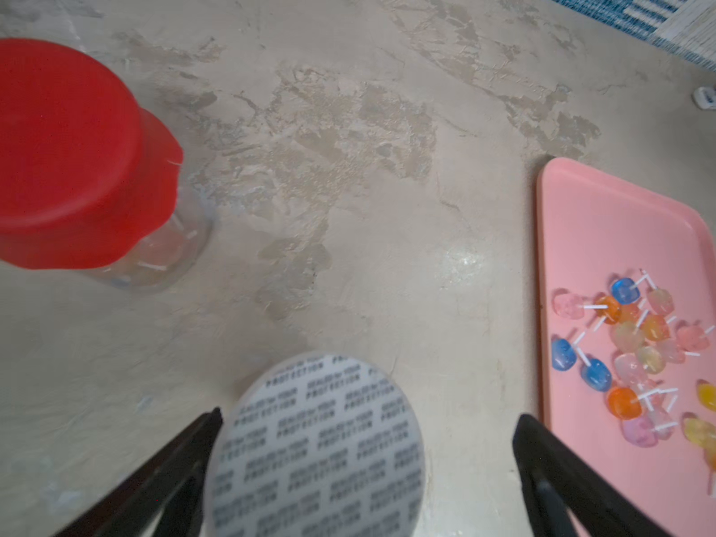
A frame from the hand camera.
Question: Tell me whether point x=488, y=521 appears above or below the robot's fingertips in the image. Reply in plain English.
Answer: In the image, point x=488, y=521 is below the robot's fingertips.

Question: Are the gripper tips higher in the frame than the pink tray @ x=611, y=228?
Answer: No.

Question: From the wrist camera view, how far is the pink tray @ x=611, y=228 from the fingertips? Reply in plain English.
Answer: Something like 32.6 centimetres.

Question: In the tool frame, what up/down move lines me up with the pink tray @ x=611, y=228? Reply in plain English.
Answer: It's 2.0 centimetres down in the gripper's frame.

